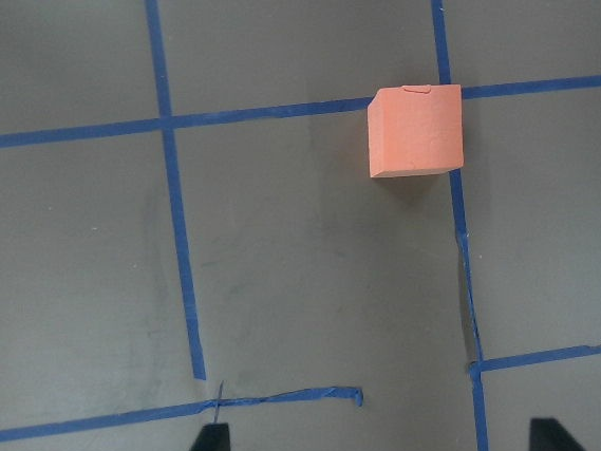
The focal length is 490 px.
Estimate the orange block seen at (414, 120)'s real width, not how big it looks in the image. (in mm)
72 millimeters
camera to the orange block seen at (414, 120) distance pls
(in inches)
14.1 inches
